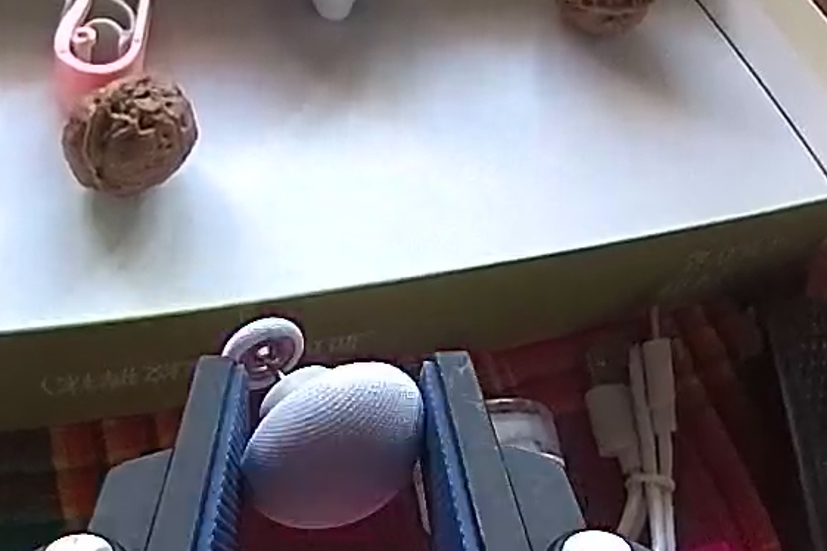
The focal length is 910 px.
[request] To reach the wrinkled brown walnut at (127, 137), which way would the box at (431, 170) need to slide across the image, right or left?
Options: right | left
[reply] left
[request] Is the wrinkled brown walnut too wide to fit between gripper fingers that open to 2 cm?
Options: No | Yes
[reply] Yes
